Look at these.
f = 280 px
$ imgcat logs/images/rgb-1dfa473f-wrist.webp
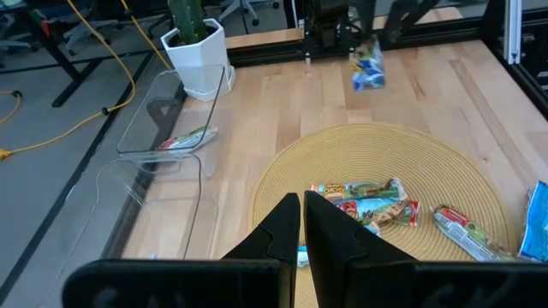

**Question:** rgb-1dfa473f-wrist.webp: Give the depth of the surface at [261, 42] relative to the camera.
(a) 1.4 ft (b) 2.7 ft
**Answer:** (b) 2.7 ft

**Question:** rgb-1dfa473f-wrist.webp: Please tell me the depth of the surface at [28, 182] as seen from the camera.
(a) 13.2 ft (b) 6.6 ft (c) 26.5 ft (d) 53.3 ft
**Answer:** (b) 6.6 ft

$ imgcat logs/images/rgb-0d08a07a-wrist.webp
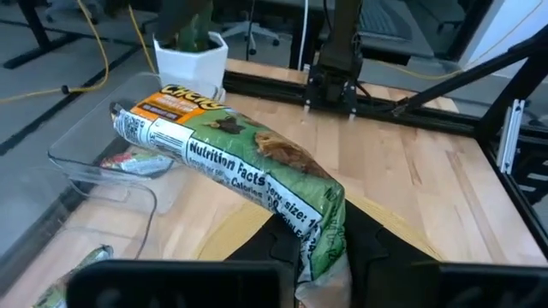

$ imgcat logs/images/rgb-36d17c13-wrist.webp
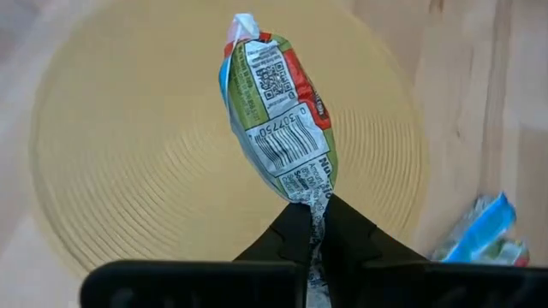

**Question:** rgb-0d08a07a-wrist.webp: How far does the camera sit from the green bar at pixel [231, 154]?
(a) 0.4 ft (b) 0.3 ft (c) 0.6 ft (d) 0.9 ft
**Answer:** (b) 0.3 ft

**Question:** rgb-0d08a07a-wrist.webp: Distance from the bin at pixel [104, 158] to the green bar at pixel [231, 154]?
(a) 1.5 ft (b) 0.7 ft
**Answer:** (a) 1.5 ft

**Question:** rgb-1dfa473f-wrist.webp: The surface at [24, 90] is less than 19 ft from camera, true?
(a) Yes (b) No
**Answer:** (a) Yes

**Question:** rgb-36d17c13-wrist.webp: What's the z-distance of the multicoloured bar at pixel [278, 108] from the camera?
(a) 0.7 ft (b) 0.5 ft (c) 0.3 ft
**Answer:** (c) 0.3 ft

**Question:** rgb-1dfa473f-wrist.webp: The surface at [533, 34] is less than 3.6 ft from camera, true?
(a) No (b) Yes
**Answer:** (b) Yes

